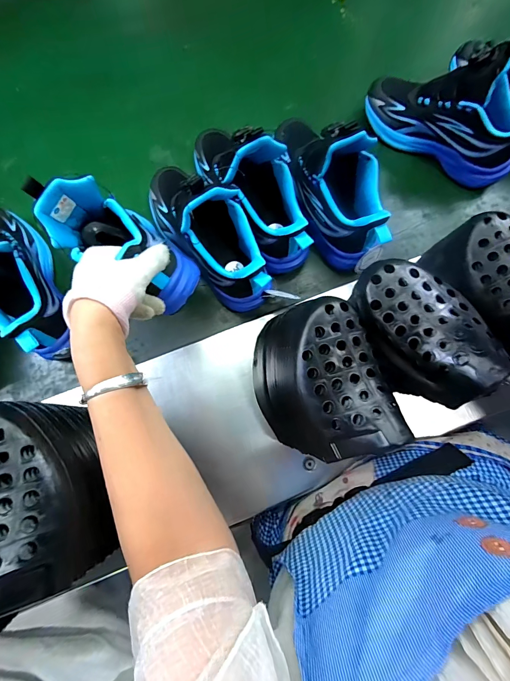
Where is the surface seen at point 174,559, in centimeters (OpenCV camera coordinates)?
(-6.0, 16.1, 23.5)

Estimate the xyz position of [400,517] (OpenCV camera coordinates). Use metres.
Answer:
(0.124, 0.151, 0.271)

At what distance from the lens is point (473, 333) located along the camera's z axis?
26.9cm

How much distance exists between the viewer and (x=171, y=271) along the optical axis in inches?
14.20

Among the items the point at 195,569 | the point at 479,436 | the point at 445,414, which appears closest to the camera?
the point at 195,569

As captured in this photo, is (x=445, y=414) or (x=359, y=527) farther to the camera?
(x=445, y=414)

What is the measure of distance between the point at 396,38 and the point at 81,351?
1884mm

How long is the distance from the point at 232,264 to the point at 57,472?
1.044ft

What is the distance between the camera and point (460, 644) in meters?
0.16

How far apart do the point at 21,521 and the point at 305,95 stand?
72.3 centimetres

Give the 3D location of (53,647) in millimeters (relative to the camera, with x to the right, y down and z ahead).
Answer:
(-255, 388, 404)

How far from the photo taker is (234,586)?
0.23 metres

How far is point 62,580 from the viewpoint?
0.23 metres

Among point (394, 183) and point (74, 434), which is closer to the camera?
point (74, 434)

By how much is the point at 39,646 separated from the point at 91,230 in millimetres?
526

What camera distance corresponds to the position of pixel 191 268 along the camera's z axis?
15.22 inches

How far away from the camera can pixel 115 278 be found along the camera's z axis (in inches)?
11.17

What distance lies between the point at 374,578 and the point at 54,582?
224 mm

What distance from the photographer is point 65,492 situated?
0.24m

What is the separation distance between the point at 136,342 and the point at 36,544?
29.3 centimetres

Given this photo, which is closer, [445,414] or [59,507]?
[59,507]

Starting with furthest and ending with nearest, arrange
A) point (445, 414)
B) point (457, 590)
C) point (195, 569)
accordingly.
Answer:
point (445, 414) > point (195, 569) > point (457, 590)

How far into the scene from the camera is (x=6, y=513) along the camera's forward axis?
8.59 inches
